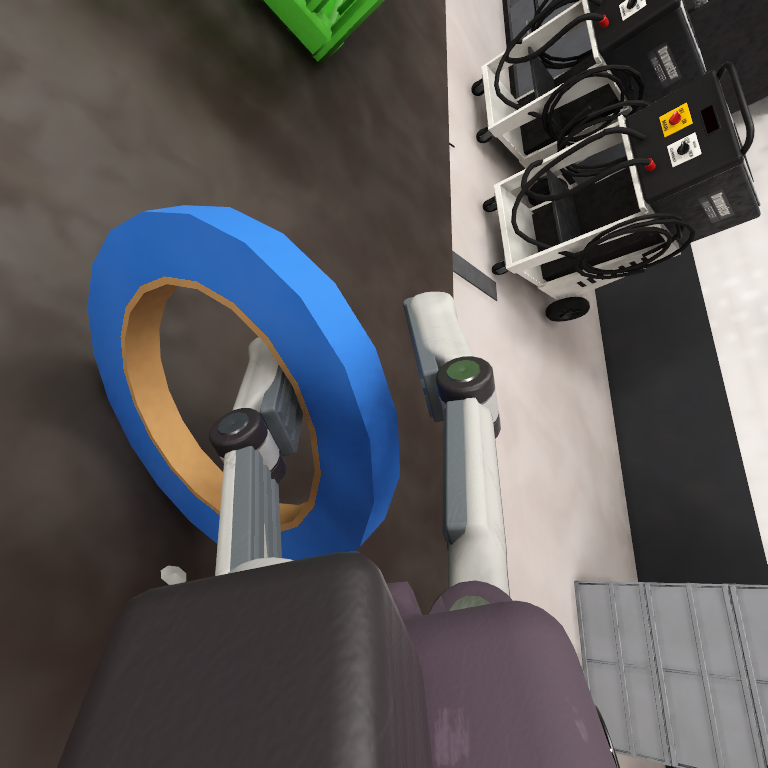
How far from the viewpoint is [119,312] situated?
147mm

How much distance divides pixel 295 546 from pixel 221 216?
0.092 metres

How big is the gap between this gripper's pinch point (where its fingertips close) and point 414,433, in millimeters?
173

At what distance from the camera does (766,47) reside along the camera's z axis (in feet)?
8.535

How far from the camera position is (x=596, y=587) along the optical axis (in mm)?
2126

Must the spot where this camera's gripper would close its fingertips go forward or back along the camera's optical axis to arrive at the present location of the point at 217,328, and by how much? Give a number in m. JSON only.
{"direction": "forward", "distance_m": 0.087}

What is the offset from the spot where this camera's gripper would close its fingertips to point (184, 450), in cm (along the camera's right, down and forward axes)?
(-6.2, 2.7, 4.3)

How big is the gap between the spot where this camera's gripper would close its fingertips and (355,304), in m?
0.162

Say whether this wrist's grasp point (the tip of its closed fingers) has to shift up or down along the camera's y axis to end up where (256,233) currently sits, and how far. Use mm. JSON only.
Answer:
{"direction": "up", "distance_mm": 30}

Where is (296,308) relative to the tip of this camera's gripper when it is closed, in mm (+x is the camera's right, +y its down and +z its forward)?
(-12, -12, -22)

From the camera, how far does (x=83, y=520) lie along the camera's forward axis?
16.3cm

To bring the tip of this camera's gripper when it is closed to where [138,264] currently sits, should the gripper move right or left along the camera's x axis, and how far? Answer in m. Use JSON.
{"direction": "left", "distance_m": 0.058}

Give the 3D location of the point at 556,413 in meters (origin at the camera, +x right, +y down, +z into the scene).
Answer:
(0.857, 0.147, 2.484)

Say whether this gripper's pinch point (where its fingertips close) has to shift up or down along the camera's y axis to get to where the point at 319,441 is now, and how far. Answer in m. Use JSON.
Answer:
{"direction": "down", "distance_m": 0.018}

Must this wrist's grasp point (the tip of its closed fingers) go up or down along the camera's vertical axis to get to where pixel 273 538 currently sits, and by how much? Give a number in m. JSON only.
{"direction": "down", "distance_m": 0.034}

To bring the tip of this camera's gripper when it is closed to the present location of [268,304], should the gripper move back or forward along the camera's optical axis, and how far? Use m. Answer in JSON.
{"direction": "back", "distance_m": 0.018}

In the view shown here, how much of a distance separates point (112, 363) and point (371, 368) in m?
0.098

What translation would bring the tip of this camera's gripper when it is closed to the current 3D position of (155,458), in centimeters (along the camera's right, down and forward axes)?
(-7.1, 3.0, 4.3)

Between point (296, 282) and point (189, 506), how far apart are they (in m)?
0.103

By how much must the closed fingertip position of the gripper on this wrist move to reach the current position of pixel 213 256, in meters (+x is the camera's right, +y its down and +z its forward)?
(-0.032, -0.025, -0.014)
